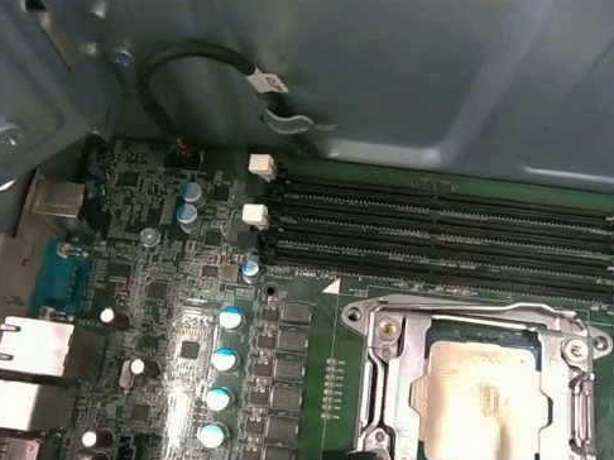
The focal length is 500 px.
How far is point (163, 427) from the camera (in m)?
0.18
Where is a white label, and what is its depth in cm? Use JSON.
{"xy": [265, 82], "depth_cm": 16.4}
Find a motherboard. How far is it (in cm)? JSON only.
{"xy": [233, 301], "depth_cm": 18.9}
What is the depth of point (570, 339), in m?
0.18
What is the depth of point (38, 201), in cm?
17.0
